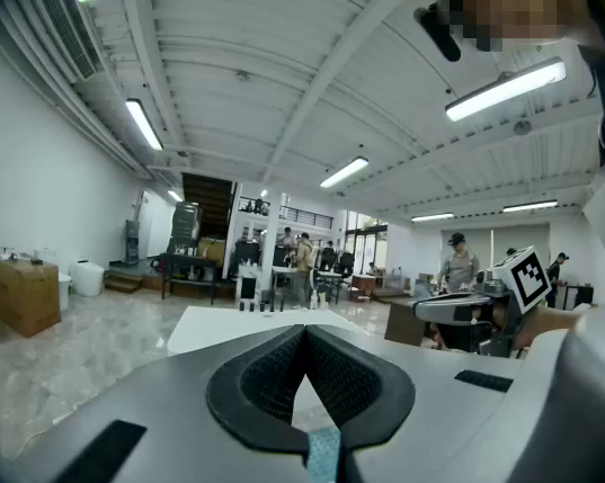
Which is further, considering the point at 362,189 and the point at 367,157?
the point at 362,189

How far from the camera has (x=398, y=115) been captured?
1.575 meters

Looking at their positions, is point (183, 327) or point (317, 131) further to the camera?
point (317, 131)

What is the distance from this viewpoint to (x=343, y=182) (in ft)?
12.202

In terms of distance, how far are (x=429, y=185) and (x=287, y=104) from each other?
10.327 feet

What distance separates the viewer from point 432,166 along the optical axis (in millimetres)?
2021

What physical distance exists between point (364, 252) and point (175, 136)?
19.337 feet

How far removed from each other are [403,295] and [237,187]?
20.574 ft

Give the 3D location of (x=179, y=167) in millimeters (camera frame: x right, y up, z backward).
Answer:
(-2667, 1623, -3068)

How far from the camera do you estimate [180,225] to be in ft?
10.794

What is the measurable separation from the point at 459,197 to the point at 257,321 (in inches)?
183.05

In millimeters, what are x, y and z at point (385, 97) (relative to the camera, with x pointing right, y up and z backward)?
(882, 1531, -1378)

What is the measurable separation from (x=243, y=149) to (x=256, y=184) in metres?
1.013

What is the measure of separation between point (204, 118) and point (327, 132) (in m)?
1.803

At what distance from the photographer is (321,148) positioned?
2559 mm

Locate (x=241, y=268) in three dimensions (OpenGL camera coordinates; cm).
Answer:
(-117.8, -52.5, -317.6)

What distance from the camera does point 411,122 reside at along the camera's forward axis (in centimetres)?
161.0

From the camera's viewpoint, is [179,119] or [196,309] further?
[179,119]

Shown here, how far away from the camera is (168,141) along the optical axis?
91.12 inches

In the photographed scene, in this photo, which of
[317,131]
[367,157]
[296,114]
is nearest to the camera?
[296,114]

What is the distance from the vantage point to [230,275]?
3842 millimetres

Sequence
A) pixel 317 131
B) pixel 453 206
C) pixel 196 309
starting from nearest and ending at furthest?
pixel 196 309 → pixel 317 131 → pixel 453 206

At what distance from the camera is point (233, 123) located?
210.5 cm
